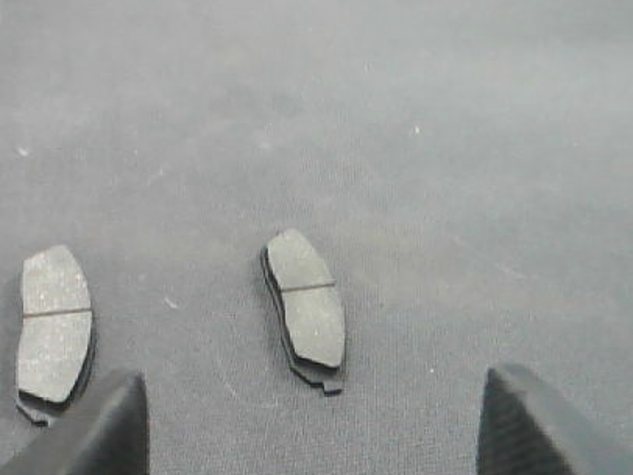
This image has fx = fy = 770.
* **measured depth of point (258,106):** 56.8 cm
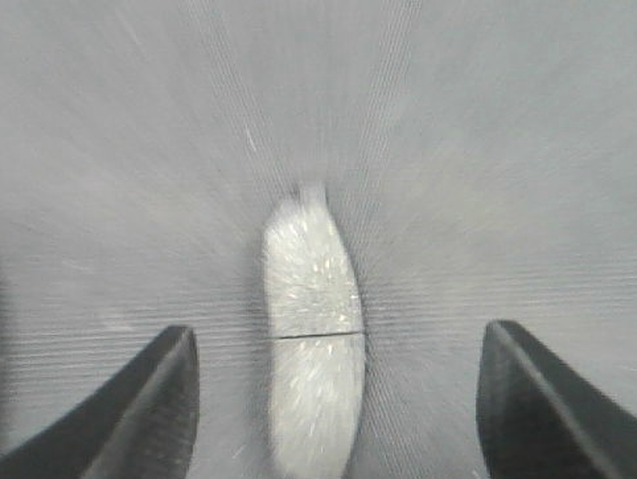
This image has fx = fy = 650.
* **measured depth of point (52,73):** 27.4 cm
